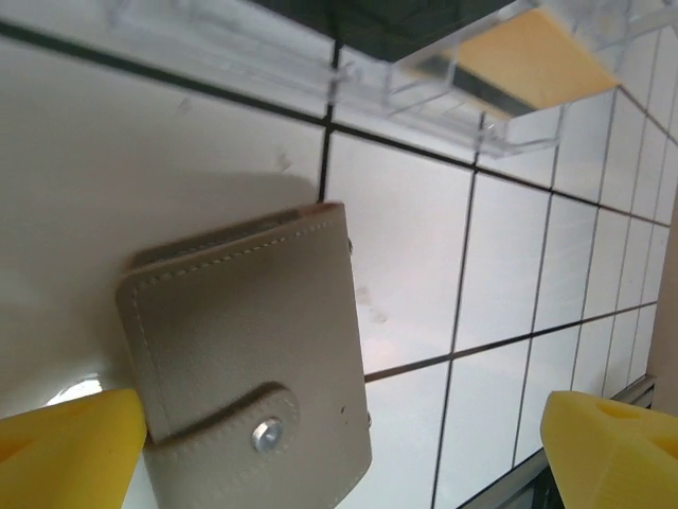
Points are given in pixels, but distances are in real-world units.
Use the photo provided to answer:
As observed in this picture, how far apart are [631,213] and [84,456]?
0.490 meters

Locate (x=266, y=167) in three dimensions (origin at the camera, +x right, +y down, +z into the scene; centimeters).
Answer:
(-2.3, -2.9, 13.4)

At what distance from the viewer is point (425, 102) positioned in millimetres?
182

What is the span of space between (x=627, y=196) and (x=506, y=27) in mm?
348

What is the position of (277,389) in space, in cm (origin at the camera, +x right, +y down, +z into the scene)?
(-1.7, 3.8, 12.2)

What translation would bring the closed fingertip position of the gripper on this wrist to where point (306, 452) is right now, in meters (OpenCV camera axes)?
(-0.011, 0.028, 0.040)

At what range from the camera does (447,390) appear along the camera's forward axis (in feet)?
0.741

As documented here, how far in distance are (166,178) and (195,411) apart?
0.204ft

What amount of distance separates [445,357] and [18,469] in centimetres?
19.1

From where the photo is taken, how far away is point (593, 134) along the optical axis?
0.321 m

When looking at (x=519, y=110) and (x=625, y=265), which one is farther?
(x=625, y=265)

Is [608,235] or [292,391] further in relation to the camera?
[608,235]

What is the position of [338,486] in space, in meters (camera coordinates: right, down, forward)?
(0.001, 0.082, 0.149)

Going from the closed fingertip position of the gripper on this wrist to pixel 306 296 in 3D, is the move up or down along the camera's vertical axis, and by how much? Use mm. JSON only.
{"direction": "up", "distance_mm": 22}

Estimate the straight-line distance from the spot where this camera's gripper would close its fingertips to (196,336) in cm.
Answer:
4.0

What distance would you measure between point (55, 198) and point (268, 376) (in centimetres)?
7.0

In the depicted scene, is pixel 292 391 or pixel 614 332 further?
pixel 614 332

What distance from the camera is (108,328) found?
0.358ft

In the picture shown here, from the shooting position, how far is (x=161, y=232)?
0.115 metres

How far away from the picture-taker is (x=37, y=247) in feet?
0.317

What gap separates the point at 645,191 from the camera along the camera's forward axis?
438 mm

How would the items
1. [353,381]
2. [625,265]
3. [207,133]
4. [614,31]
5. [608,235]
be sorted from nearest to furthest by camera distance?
1. [207,133]
2. [353,381]
3. [614,31]
4. [608,235]
5. [625,265]

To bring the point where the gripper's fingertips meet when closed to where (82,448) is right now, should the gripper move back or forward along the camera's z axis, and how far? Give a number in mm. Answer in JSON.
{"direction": "back", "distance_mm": 19}

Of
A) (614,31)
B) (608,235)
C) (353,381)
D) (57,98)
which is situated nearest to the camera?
(57,98)

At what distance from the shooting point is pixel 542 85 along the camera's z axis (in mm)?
180

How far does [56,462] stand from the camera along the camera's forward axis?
0.224ft

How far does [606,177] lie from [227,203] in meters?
0.349
